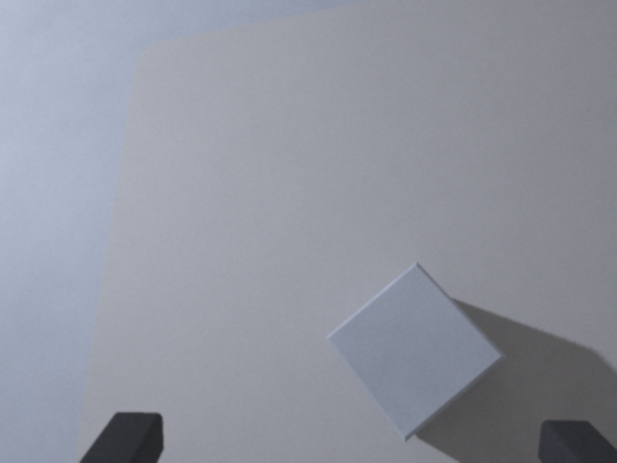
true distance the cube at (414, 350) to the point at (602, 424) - 3.4 inches
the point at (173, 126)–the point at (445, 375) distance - 8.5 inches
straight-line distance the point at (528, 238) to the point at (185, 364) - 6.9 inches
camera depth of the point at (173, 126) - 11.7 inches
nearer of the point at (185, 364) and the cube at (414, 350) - The cube at (414, 350)
